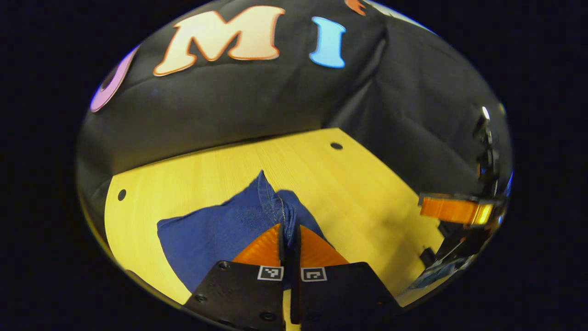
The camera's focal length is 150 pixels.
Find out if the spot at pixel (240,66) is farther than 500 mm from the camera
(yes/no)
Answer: No.
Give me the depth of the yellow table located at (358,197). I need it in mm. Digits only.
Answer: 375
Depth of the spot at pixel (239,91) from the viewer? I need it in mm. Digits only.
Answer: 319
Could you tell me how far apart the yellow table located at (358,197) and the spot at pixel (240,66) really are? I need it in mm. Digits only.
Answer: 509
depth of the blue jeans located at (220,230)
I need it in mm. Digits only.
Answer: 214
